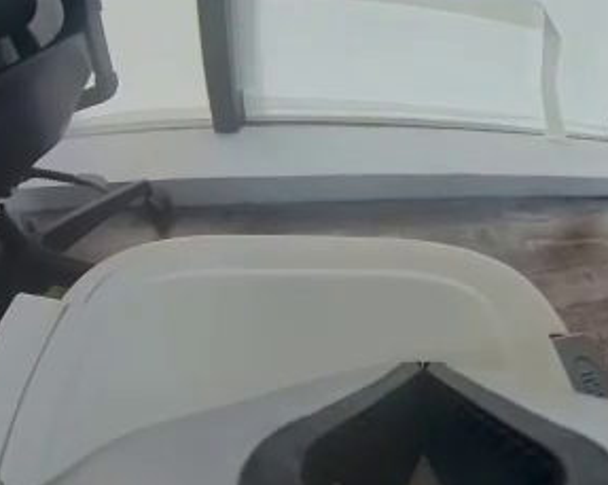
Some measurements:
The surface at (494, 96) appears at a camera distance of 946 mm.
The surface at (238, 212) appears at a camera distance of 868 mm.
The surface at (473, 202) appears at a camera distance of 826 mm.
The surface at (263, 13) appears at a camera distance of 853 mm.
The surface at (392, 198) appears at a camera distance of 848 mm.
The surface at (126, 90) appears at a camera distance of 1047 mm.
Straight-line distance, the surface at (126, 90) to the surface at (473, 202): 1208 mm.
